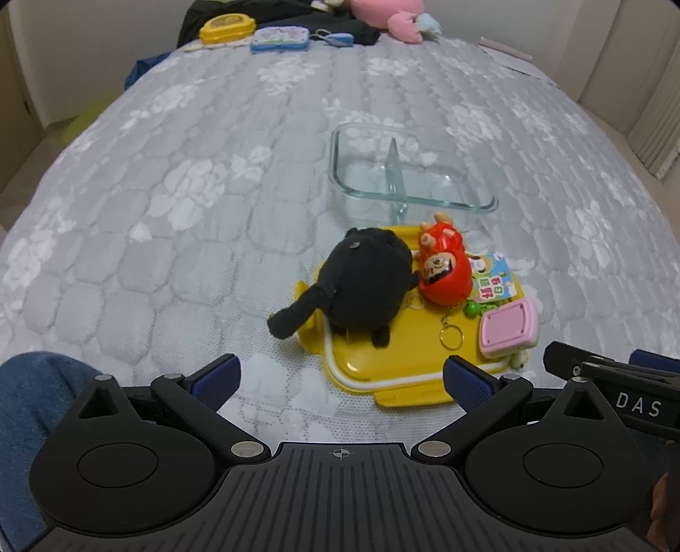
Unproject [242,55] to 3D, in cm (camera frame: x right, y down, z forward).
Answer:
(-24.6, -56.5, 62.6)

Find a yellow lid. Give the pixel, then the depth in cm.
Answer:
(382,361), 26.3 cm

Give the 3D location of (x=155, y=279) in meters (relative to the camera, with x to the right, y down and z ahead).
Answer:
(-0.186, 0.000, 0.283)

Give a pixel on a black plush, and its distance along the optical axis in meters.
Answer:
(365, 280), 0.234 meters

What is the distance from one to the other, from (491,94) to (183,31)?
105.5 cm

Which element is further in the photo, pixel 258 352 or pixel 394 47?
pixel 394 47

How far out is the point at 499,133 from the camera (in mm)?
523

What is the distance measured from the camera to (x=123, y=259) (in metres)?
0.290

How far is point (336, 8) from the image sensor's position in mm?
809

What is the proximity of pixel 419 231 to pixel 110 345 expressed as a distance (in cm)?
32.9

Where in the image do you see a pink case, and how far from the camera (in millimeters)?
(508, 329), 247 millimeters

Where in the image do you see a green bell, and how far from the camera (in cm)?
(472, 308), 28.3 cm

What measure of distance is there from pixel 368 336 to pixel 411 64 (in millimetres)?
751

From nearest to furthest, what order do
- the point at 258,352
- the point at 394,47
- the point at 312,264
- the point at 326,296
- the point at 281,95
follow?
the point at 326,296, the point at 258,352, the point at 312,264, the point at 281,95, the point at 394,47

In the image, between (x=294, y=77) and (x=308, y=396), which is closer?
(x=308, y=396)

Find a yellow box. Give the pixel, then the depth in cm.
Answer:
[227, 28], 64.0 cm

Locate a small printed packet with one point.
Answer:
(493, 280)

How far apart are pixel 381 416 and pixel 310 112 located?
46.0 cm

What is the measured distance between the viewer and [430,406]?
25.0cm

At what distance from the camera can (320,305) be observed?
0.225 metres

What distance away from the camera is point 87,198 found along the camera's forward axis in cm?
33.1

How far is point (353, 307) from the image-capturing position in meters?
0.236

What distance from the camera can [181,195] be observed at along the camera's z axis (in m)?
0.347
